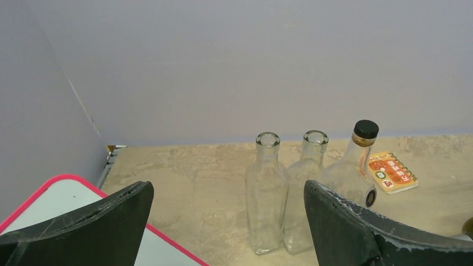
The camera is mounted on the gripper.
the black cap at (x=365, y=127) side-to-side offset (centimetres; use signs: + is right) = +16.8
the bottle at (x=266, y=185) lateral offset (centimetres; positive means right) = +4.3
